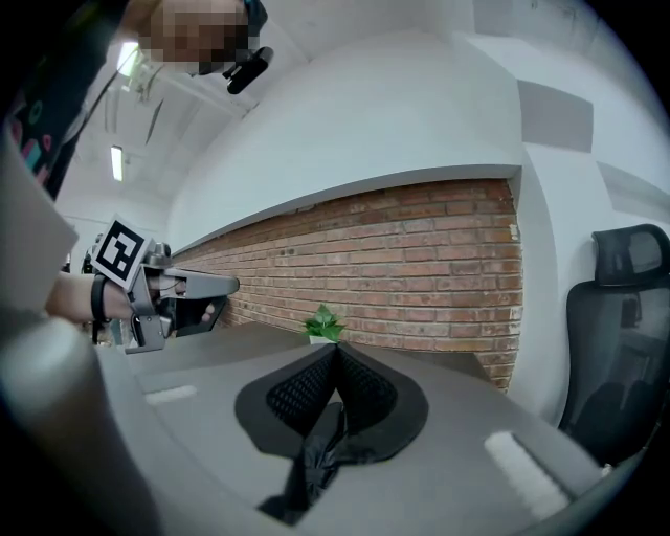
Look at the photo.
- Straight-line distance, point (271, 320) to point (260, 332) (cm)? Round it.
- About 14 cm.
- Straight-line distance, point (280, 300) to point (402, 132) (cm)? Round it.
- About 99 cm.
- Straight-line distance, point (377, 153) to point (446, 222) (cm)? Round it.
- About 37 cm.
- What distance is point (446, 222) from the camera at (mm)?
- About 517 mm.
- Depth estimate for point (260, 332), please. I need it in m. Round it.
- About 0.75 m.
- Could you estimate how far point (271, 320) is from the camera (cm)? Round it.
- About 88 cm.
